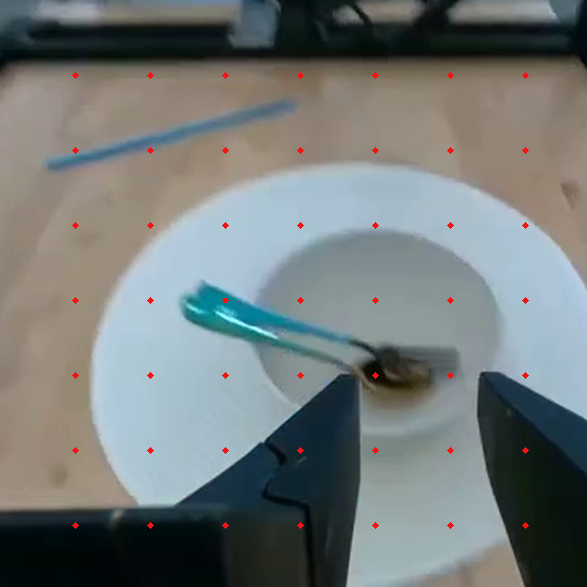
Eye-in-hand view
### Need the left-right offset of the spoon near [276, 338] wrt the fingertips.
Something like 62 millimeters left.

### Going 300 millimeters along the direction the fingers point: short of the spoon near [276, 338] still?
No.

